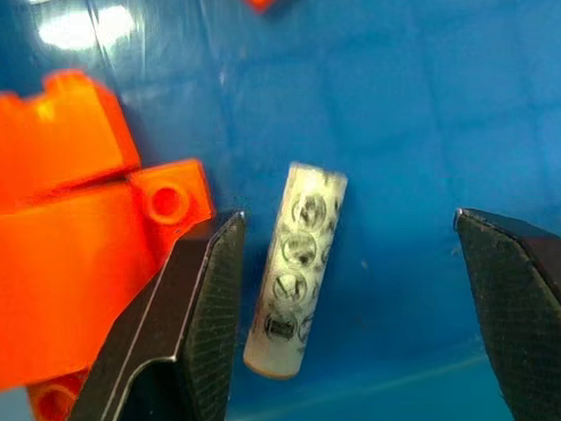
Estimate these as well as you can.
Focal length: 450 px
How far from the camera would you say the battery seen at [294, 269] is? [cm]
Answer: about 10.9 cm
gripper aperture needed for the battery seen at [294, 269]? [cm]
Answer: about 1.4 cm
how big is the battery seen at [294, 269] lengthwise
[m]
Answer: about 0.052 m
